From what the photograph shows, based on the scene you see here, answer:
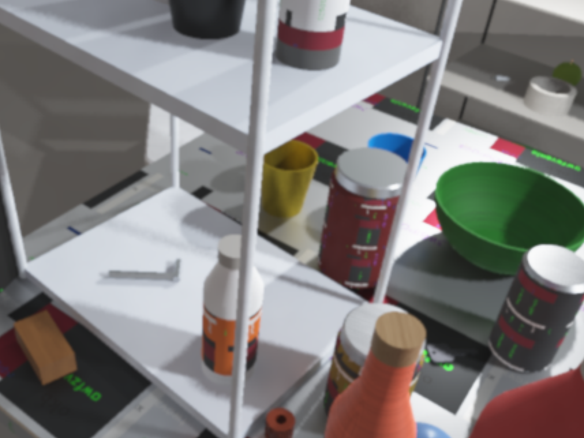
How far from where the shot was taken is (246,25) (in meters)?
0.517

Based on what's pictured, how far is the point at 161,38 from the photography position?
48.1 centimetres

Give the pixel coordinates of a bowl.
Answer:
[506, 213]

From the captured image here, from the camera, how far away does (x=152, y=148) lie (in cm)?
161.2

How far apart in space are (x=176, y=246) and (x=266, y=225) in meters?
0.127

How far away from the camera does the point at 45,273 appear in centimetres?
70.2

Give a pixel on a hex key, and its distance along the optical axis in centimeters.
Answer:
(150, 274), 70.7 centimeters

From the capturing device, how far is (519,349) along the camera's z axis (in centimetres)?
66.2

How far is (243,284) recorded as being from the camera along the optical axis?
1.460ft

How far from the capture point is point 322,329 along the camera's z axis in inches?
26.75

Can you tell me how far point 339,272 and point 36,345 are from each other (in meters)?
0.330

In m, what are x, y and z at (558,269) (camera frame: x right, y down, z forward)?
(0.250, 0.048, 0.625)

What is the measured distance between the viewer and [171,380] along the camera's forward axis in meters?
0.607

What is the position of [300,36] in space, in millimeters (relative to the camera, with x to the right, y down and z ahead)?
(6, -124, 447)
